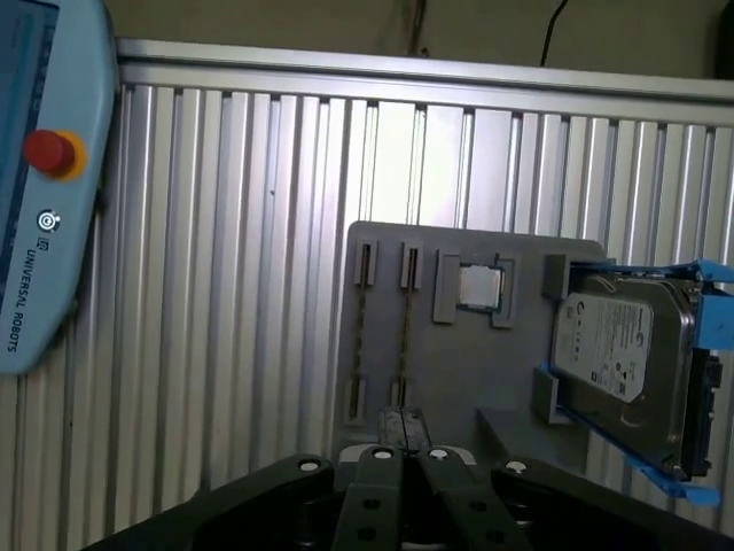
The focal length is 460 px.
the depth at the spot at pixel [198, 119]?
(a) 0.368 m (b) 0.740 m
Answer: a
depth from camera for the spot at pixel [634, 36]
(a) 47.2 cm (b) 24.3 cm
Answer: a
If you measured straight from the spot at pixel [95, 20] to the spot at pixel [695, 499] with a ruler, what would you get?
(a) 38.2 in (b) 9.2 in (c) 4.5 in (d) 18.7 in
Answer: d
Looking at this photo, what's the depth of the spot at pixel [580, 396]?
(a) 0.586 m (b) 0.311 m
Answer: b
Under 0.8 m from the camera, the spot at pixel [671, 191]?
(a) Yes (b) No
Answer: a
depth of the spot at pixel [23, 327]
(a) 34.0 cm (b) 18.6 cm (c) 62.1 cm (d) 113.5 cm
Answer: a
